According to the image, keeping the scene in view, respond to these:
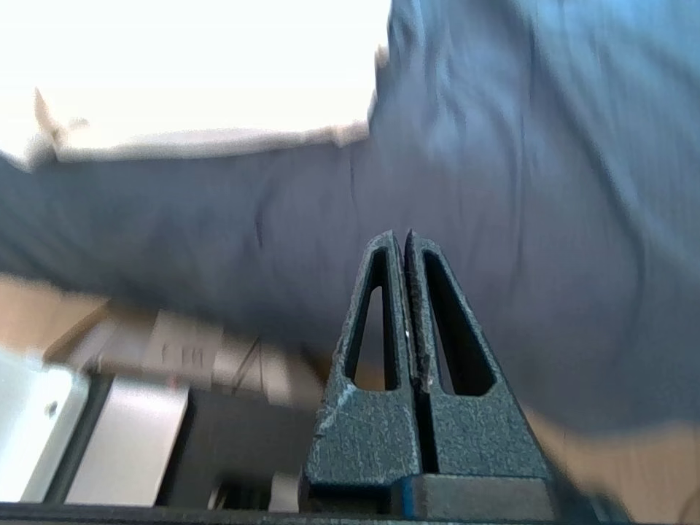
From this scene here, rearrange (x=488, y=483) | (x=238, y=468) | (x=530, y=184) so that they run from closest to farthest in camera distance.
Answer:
(x=488, y=483)
(x=238, y=468)
(x=530, y=184)

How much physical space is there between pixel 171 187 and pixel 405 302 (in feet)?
1.069

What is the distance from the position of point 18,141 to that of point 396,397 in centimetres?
42.1

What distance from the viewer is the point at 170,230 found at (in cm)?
38.3

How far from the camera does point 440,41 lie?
39.3cm

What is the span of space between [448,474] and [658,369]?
0.975 ft

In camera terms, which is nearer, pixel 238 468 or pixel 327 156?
pixel 238 468

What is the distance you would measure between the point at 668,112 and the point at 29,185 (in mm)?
518

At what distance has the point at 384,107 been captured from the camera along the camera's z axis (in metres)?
0.368

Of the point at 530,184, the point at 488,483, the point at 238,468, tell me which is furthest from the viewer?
the point at 530,184

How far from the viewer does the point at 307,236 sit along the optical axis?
353mm

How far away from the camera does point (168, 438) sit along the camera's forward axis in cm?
25.6

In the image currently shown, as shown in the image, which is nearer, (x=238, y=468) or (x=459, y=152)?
(x=238, y=468)

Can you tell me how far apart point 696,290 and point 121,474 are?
358 mm

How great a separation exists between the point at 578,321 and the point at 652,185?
0.108 meters

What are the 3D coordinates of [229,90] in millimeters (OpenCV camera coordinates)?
(-90, -129, 352)

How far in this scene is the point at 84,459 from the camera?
25.6 cm

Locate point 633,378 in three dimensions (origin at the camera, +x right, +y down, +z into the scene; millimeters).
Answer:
(188, 77, 303)

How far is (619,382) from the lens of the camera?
30.6 cm

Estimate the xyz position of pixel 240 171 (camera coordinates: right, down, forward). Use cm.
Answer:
(-8.6, -7.1, 37.1)

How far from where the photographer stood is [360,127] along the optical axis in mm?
350

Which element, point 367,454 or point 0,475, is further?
point 0,475

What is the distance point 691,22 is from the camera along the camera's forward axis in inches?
14.41
